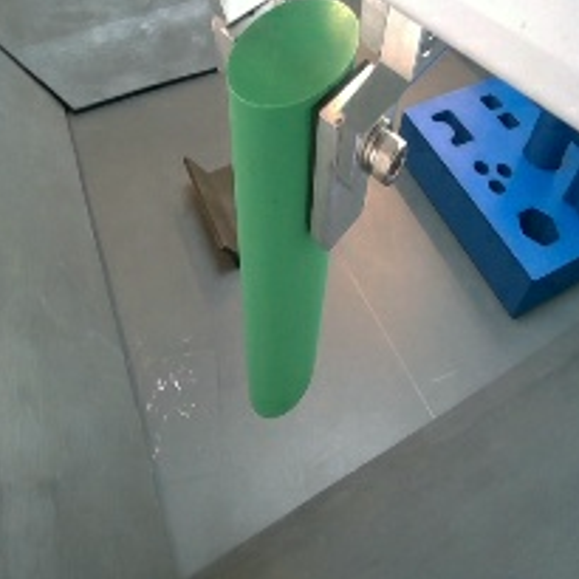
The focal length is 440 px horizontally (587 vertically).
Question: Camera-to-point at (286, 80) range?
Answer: around 4.4 inches

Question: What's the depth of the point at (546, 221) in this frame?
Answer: around 19.3 inches

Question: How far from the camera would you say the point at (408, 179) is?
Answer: around 22.7 inches

